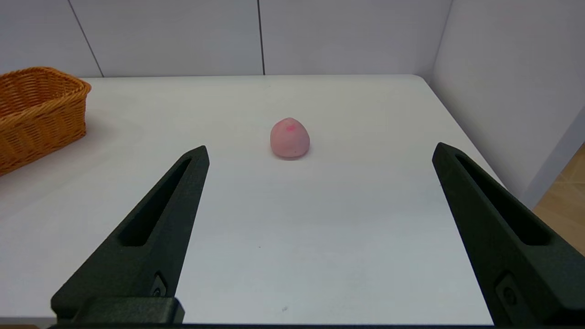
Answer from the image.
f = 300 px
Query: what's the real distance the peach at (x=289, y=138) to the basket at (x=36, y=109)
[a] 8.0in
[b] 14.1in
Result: [b] 14.1in
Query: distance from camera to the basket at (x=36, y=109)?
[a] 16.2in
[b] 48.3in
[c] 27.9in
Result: [a] 16.2in
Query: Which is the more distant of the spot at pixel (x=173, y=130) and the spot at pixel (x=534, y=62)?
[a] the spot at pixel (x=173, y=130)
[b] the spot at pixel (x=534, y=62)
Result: [a] the spot at pixel (x=173, y=130)
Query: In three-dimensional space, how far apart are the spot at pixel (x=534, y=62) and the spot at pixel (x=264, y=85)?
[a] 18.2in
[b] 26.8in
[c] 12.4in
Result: [a] 18.2in
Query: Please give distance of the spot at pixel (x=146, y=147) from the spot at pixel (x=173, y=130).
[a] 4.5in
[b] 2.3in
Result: [b] 2.3in
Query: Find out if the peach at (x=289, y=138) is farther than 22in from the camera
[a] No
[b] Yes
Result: [a] No
